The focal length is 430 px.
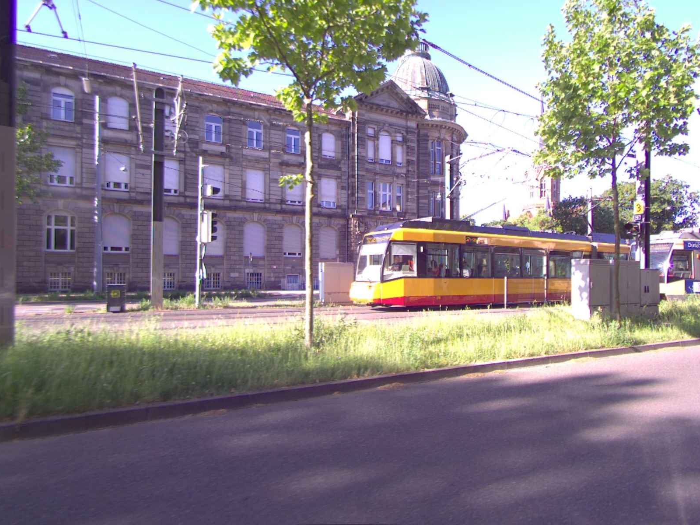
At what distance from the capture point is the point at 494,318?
965 centimetres

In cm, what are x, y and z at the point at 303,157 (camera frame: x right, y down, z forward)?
(-74, -158, 679)

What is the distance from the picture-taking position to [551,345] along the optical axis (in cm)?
742

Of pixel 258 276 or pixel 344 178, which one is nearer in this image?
pixel 258 276

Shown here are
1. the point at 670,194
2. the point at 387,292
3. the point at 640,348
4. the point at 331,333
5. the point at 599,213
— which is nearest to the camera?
the point at 331,333

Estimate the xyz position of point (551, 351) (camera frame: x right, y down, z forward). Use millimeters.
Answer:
(3354, 1421, 7172)

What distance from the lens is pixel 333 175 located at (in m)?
41.1

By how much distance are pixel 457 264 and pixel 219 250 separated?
2259 cm

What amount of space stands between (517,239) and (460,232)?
3.34m

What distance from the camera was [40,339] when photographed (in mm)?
5598

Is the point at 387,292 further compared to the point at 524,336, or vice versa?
the point at 387,292

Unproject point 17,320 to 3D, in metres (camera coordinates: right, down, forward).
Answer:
(-4.46, 0.76, 5.79)

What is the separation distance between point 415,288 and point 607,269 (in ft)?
20.3

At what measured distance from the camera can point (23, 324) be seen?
587cm

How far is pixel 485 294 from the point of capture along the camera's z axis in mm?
17477

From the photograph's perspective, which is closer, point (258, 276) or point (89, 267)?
point (89, 267)

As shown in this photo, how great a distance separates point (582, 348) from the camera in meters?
7.53

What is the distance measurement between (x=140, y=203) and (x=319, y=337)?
3056 cm

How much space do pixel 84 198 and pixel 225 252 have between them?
35.0 ft

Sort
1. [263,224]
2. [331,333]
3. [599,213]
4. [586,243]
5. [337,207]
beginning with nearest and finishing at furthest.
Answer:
[331,333] → [586,243] → [263,224] → [337,207] → [599,213]

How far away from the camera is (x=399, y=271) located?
15818 mm

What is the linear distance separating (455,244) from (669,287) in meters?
9.42

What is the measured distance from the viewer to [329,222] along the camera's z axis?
40586 mm
